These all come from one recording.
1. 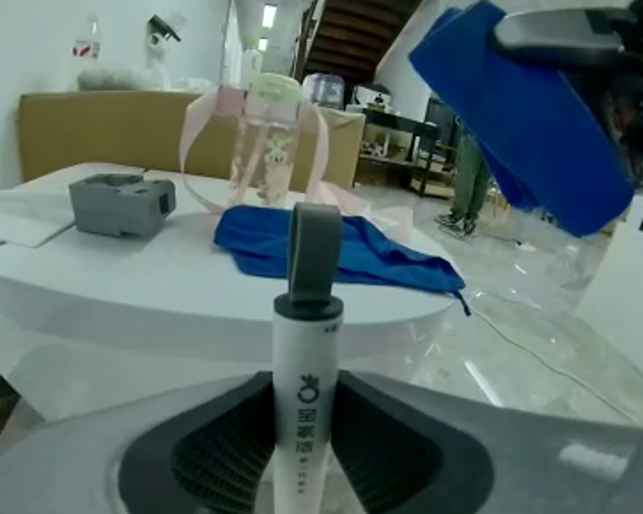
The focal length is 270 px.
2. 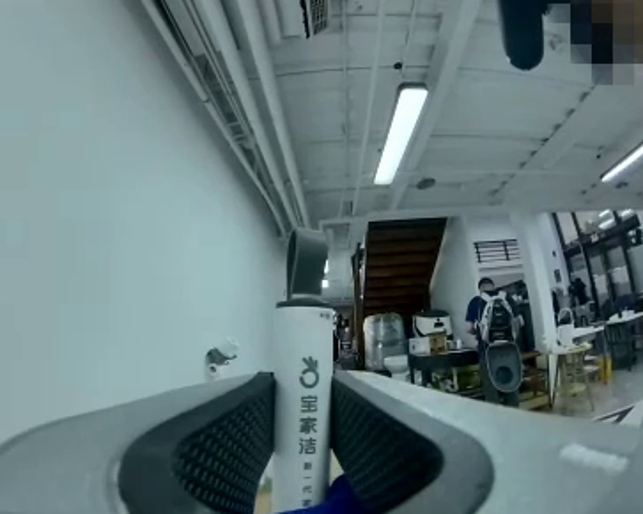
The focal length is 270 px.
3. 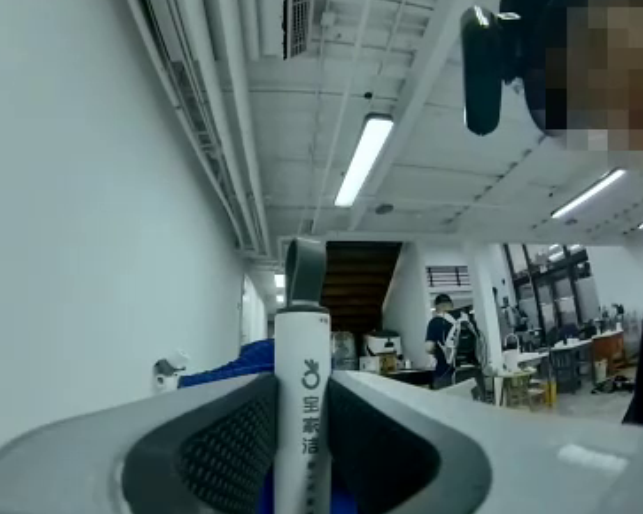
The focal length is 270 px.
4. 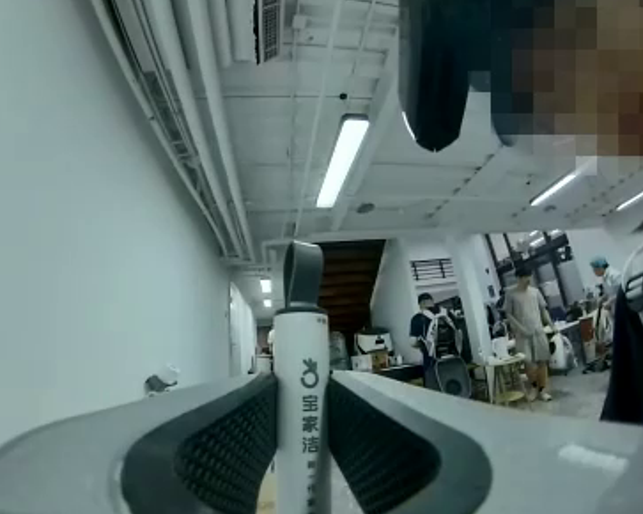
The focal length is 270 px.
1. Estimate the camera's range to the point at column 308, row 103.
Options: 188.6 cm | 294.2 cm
188.6 cm
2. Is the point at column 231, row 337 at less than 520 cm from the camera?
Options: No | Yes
Yes
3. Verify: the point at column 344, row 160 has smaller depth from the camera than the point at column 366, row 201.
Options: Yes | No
Yes
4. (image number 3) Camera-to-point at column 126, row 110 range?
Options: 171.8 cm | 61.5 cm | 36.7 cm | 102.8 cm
102.8 cm
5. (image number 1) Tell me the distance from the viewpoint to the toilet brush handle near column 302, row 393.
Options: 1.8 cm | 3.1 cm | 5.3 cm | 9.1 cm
9.1 cm
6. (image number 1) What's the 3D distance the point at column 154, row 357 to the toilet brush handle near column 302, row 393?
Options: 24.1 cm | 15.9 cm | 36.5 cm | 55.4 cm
15.9 cm
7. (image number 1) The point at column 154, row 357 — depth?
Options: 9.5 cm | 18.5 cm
18.5 cm
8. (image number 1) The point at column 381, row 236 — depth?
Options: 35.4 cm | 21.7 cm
35.4 cm
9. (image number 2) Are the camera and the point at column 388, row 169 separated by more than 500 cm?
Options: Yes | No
No
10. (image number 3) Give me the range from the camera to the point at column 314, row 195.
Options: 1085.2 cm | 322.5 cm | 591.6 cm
322.5 cm
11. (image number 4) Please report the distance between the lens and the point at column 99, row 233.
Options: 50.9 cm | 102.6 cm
102.6 cm
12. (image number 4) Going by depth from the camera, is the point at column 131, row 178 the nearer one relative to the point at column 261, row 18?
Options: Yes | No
No
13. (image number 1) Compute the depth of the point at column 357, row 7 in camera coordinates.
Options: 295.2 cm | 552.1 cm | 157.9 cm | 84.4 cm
295.2 cm
